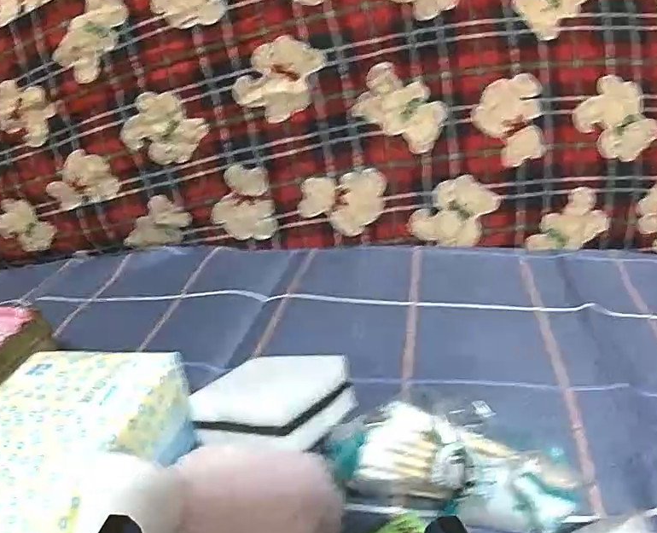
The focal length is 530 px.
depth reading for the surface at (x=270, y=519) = 16 cm.
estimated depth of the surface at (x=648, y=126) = 38 cm.
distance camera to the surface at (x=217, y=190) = 47 cm.
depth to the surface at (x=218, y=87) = 42 cm.
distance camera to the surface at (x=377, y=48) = 40 cm.
